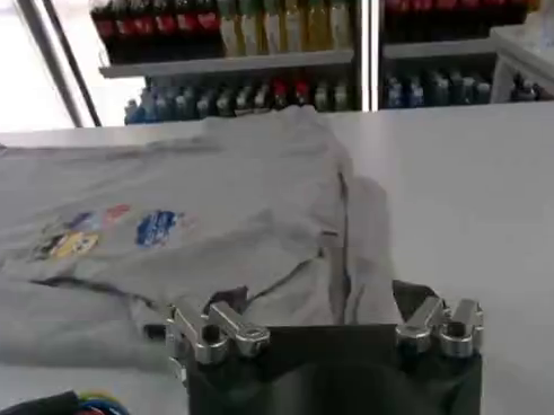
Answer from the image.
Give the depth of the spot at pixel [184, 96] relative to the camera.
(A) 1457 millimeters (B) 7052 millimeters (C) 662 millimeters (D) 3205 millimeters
A

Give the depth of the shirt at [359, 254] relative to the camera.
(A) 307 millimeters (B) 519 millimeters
A

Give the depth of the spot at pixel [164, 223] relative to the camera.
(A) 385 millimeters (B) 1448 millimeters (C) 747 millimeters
A

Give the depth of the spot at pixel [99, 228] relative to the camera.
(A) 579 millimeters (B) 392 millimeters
B

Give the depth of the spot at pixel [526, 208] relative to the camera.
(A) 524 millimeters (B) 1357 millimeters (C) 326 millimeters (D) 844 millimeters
C

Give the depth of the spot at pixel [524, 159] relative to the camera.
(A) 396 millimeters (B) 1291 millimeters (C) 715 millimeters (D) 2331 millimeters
A

